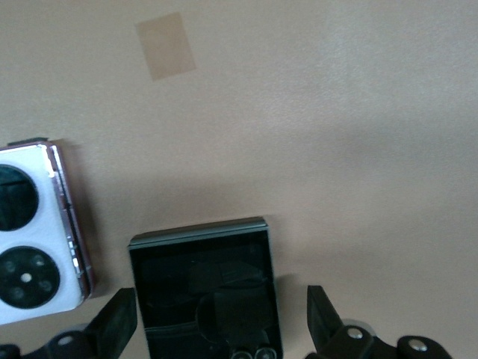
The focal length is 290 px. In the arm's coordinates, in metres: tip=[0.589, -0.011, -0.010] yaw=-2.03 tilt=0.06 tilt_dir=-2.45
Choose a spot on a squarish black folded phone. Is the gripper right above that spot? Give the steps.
Squarish black folded phone: at (205, 287)
Going straight down, the gripper lands at: (223, 292)
Offset right in the picture ≈ -0.009 m
Offset up in the picture ≈ 0.009 m
Picture right, in the arm's axes = (cos(yaw), sin(yaw)) = (cos(-2.03), sin(-2.03)) = (-0.443, -0.896)
Picture up, in the arm's axes = (-sin(yaw), cos(yaw)) = (0.896, -0.443)
Move = offset right * picture right + offset up * picture up = -0.009 * (-0.443, -0.896) + 0.009 * (0.896, -0.443) = (0.012, 0.004) m
Target = tip + move = (0.589, -0.011) + (0.012, 0.004) = (0.601, -0.007) m
Length of the move = sqrt(0.012^2 + 0.004^2) = 0.013 m
Lined up (within 0.02 m)? 0.013 < 0.02, so yes
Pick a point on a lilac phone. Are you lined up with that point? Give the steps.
Lilac phone: at (33, 239)
Going straight down, the gripper lands at: (223, 292)
Offset right in the picture ≈ -0.092 m
Offset up in the picture ≈ 0.038 m
Picture right, in the arm's axes = (cos(yaw), sin(yaw)) = (cos(-2.03), sin(-2.03)) = (-0.443, -0.896)
Picture up, in the arm's axes = (-sin(yaw), cos(yaw)) = (0.896, -0.443)
Move = offset right * picture right + offset up * picture up = -0.092 * (-0.443, -0.896) + 0.038 * (0.896, -0.443) = (0.075, 0.066) m
Target = tip + move = (0.589, -0.011) + (0.075, 0.066) = (0.664, 0.055) m
Length of the move = sqrt(0.075^2 + 0.066^2) = 0.100 m
Lined up (within 0.02 m)? 0.100 >= 0.02, so no
